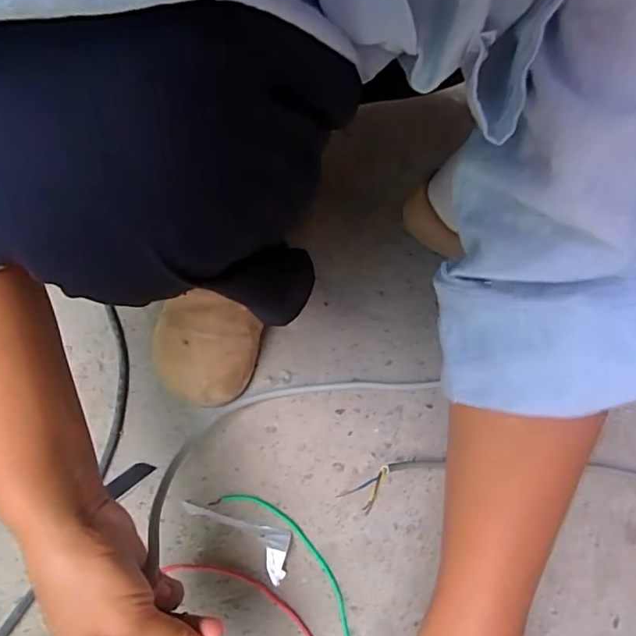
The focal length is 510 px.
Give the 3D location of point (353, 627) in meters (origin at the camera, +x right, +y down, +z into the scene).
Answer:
(0.027, 0.233, 0.349)

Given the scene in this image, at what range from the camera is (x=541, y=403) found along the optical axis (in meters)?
0.225

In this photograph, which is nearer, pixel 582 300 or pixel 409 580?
pixel 582 300

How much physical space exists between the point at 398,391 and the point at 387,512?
0.122 m

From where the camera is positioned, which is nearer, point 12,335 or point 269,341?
point 12,335

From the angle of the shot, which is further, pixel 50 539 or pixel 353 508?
pixel 353 508

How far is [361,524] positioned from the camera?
0.401 metres

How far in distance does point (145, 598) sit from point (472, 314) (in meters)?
0.226

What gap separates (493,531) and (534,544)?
0.020 metres

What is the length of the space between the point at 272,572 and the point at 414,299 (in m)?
0.326

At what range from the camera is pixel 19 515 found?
252 mm

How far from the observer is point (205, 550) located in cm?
38.7

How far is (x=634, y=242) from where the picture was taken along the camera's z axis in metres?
0.200

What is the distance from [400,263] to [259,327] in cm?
19.8

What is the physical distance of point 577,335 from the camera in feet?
0.710

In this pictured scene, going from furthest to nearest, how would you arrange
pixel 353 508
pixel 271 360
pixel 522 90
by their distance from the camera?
pixel 271 360
pixel 353 508
pixel 522 90

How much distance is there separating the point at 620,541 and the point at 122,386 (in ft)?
1.526

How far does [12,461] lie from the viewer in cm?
26.2

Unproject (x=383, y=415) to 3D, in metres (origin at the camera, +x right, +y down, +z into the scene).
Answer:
(0.062, 0.093, 0.467)

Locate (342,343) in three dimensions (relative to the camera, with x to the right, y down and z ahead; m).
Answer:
(0.026, 0.029, 0.523)

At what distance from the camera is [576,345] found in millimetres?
217

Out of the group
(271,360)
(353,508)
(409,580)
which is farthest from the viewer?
(271,360)

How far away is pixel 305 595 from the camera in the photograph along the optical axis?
364mm
